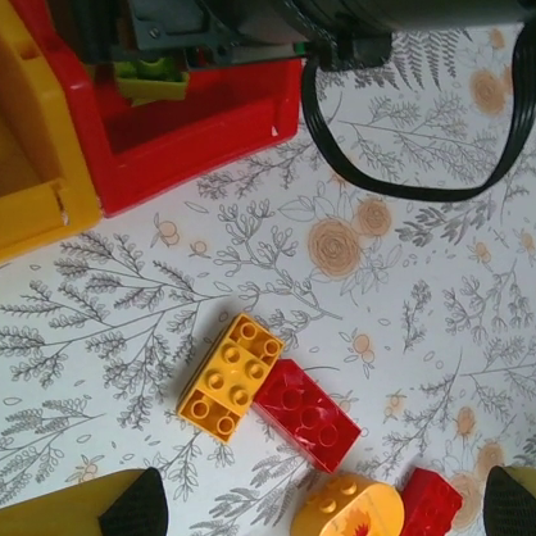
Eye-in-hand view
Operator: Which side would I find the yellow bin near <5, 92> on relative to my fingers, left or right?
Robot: left
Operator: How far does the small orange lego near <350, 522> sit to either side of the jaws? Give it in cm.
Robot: 1.7 cm to the right
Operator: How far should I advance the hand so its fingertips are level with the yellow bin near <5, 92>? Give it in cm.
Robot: roughly 15.8 cm
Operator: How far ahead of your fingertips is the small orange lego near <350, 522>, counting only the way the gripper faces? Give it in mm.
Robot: roughly 127 mm
